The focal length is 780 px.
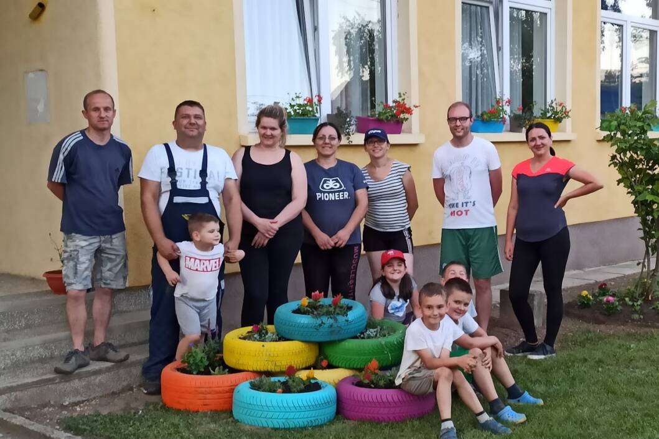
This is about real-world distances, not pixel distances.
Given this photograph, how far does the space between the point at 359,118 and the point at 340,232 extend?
97.3 inches

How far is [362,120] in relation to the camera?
26.0ft

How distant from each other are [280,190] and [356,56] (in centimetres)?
310

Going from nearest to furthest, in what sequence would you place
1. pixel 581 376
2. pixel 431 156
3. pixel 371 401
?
pixel 371 401, pixel 581 376, pixel 431 156

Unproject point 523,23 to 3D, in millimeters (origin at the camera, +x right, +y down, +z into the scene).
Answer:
(2505, -2541, 10086)

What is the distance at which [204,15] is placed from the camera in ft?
21.0

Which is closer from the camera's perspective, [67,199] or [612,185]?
[67,199]

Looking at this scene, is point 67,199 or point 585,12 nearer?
point 67,199

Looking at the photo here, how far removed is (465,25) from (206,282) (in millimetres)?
5597

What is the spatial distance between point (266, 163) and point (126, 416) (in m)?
1.96

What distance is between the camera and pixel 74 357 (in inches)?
205

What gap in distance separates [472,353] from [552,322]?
192cm

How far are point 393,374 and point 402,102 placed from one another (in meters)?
3.98

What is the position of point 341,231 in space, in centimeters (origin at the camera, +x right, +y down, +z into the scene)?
(9, 9, 576)

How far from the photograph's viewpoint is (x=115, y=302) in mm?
5961

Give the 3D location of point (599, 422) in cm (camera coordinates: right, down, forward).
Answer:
(155, 117, 448)

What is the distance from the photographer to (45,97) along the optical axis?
6.39 metres

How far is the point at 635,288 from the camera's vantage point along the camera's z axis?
7.76 meters

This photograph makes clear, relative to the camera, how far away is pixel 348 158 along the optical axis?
297 inches

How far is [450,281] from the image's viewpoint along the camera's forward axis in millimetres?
4957

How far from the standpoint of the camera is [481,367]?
455 cm

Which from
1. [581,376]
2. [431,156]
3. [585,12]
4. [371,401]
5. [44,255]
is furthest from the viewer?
[585,12]

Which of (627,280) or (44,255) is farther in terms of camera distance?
(627,280)
